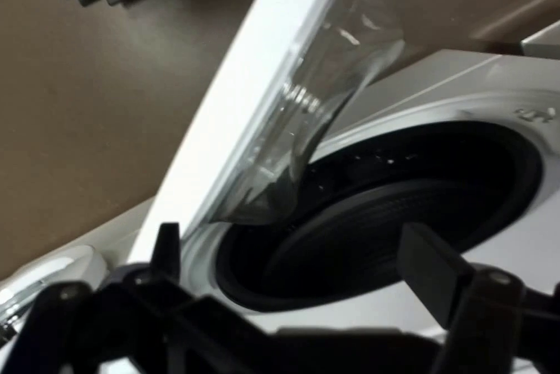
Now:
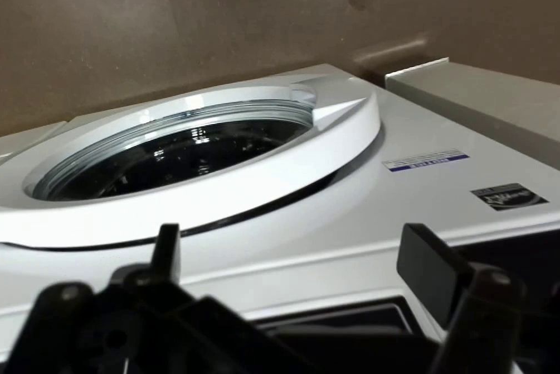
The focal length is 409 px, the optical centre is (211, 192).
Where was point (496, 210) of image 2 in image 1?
out of view
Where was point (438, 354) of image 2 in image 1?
on the gripper
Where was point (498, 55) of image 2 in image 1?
out of view
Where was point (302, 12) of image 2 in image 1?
[402, 6]
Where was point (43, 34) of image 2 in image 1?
[155, 104]
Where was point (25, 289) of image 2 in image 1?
hidden
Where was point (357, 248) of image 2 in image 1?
out of view
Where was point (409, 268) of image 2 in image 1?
on the gripper
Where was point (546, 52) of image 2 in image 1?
out of view
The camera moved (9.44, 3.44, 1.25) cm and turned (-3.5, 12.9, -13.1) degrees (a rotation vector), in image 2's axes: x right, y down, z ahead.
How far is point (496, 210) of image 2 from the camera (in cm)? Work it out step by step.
Match in image 1: out of view, so can't triangulate
Estimated depth ≈ 30.9 cm
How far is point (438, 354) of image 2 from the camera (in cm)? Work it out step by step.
Match in image 1: it moves with the camera, so can't triangulate
Estimated depth ≈ 7.8 cm
